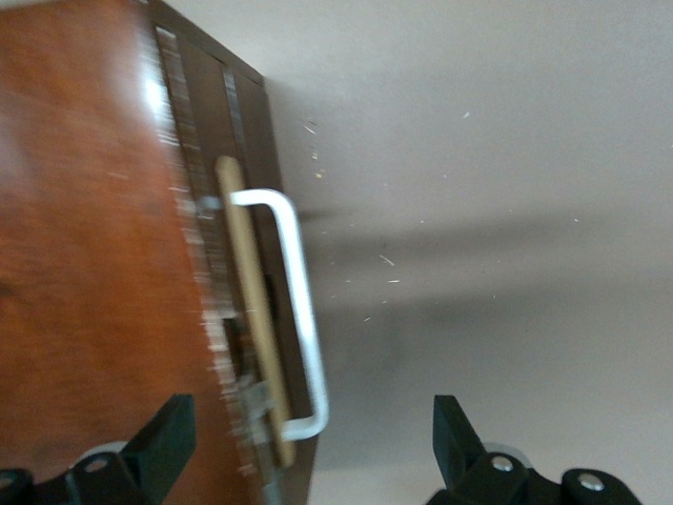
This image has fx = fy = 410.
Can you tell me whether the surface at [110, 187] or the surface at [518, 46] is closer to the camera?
the surface at [110, 187]
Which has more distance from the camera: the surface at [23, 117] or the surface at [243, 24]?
the surface at [243, 24]
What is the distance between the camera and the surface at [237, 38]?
356 mm
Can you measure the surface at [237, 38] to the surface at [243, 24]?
13 mm
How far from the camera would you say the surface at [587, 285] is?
395 mm
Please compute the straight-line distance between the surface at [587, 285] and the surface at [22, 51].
452 mm
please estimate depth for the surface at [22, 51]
170 mm
